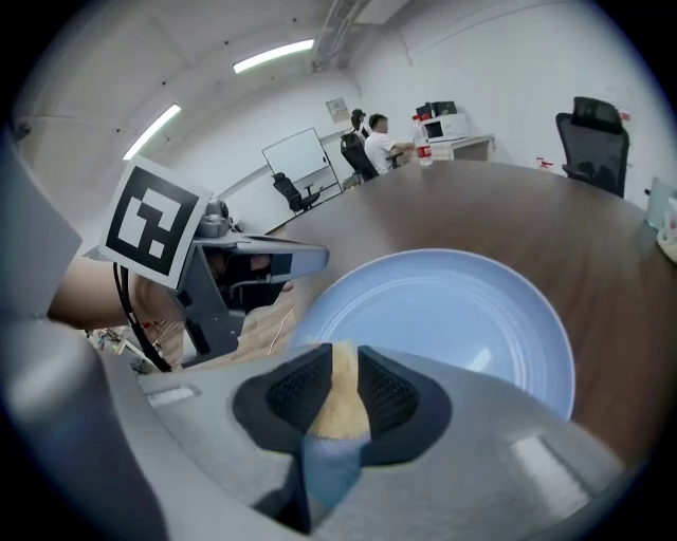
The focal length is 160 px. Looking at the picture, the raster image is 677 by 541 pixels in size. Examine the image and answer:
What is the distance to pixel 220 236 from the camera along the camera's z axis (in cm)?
11.0

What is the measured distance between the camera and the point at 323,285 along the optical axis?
27.1 cm

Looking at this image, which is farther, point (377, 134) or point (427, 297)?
point (377, 134)

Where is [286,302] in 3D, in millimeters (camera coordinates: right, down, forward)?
(-581, 404, 1649)

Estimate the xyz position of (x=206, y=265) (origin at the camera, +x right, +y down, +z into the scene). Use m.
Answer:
(-0.092, 0.000, 0.092)

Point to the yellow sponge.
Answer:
[341,407]

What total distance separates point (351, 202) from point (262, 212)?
12.065 ft

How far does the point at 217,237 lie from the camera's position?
10.5 centimetres

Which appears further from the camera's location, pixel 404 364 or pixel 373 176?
pixel 373 176

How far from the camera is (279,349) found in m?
1.20

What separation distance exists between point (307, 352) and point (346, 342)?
89 millimetres

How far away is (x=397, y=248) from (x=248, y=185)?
4123mm

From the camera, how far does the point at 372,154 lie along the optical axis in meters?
1.83

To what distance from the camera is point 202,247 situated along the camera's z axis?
0.09 meters

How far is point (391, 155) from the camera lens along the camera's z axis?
1.73 metres

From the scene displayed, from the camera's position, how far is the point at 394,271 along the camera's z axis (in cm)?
20.8

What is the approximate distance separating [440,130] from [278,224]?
367.1 cm

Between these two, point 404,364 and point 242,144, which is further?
point 242,144
